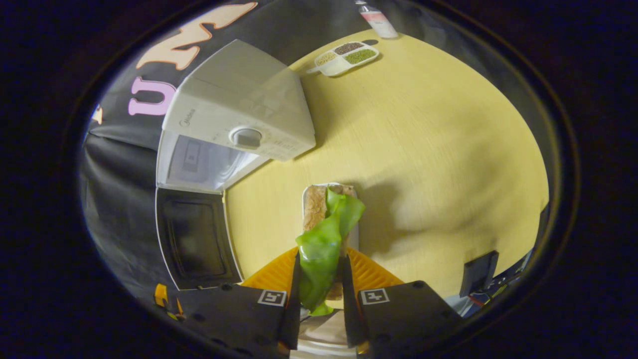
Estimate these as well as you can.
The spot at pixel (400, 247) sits 18.6 centimeters from the camera.
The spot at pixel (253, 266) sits 37.6 centimeters from the camera.
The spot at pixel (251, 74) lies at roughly 16.7 centimeters from the camera.
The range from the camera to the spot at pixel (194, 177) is 39.6 centimeters.
